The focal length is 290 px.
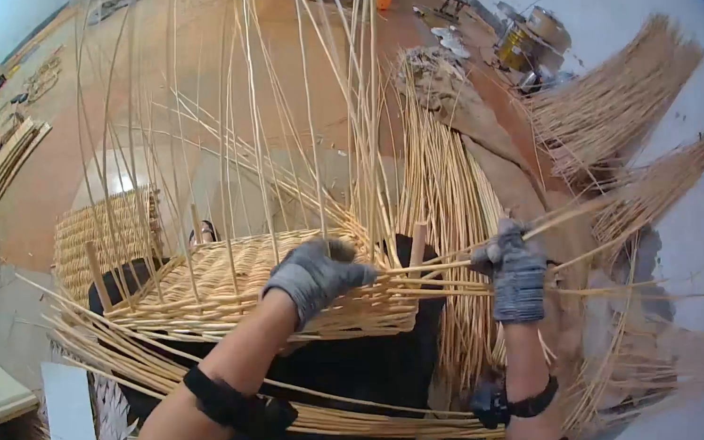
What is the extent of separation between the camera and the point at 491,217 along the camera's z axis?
0.990 metres

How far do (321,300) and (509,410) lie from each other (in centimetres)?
26.1

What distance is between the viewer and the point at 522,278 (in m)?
0.253

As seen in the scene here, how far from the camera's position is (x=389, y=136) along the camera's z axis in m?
1.152

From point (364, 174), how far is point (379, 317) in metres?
0.763

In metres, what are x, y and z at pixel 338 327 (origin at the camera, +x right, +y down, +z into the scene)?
(-0.016, 0.132, 0.341)

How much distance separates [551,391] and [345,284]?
28.8cm

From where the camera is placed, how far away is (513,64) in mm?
1731

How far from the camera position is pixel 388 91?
4.222 ft

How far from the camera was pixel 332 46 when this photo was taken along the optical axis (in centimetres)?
134.3

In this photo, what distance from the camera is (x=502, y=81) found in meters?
1.653

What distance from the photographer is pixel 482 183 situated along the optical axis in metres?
1.053

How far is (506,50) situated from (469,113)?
1.108 meters

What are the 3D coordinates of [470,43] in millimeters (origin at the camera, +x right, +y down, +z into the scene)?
(952, -1429, 1873)

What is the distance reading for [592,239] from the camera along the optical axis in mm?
1120

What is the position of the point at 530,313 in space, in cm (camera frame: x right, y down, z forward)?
(18.7, 9.2, 24.8)
